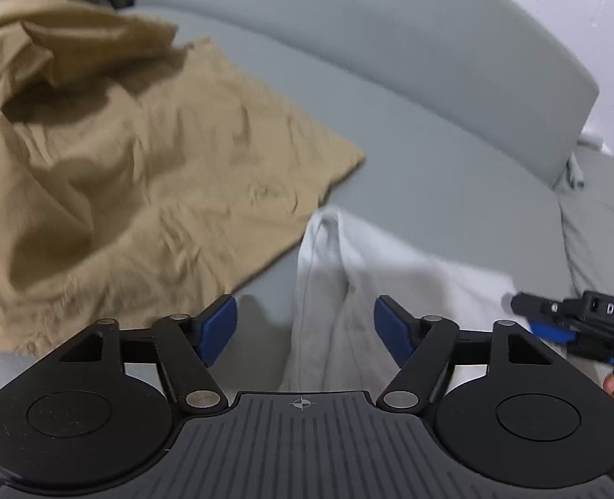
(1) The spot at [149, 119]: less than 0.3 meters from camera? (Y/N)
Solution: Y
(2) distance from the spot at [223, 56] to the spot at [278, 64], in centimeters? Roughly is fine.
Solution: Best guess: 9 centimeters.
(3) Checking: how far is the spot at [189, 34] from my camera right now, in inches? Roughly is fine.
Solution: Its depth is about 14 inches.
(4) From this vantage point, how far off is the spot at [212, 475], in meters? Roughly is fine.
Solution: The depth is 0.04 meters.
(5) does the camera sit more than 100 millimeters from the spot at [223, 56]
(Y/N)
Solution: Y
